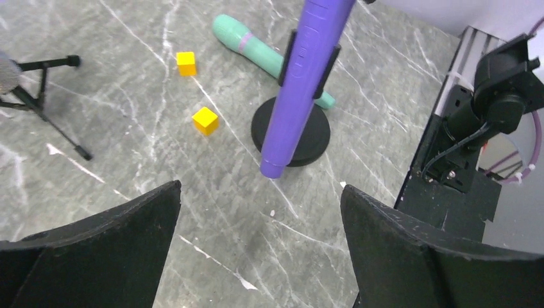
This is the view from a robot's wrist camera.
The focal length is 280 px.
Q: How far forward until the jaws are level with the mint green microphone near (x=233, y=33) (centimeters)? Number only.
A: 34.4
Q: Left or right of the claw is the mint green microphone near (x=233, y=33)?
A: left
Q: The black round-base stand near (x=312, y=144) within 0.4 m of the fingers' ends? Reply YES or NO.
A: YES
